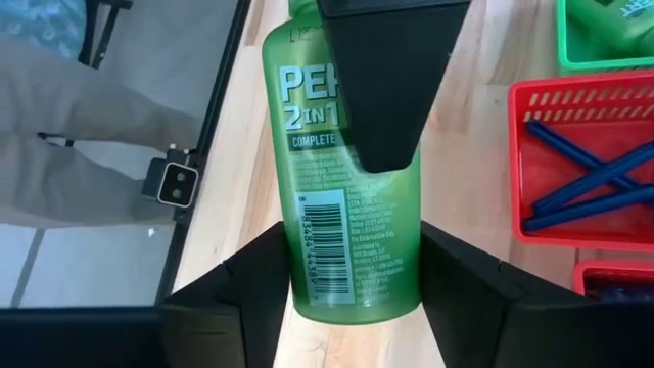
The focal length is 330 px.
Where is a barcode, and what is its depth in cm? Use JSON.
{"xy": [321, 204], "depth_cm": 8.7}
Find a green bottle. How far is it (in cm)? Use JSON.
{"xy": [351, 209], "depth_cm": 8.6}
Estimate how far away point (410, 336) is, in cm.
27.6
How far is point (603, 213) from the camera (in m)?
0.244
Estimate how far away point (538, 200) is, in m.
0.253
